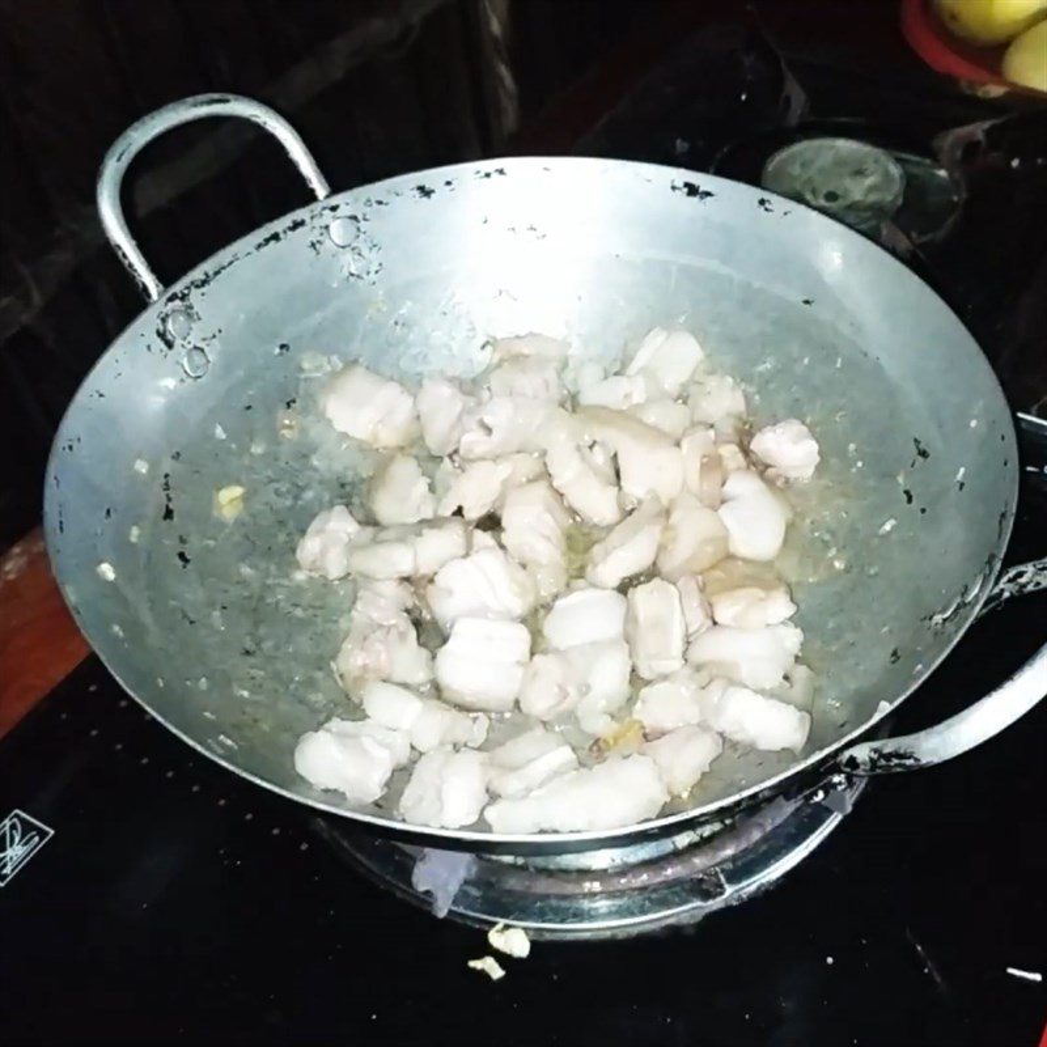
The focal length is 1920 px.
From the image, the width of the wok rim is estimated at 12 inches.
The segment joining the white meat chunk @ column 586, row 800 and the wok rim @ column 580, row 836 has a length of 2 inches.
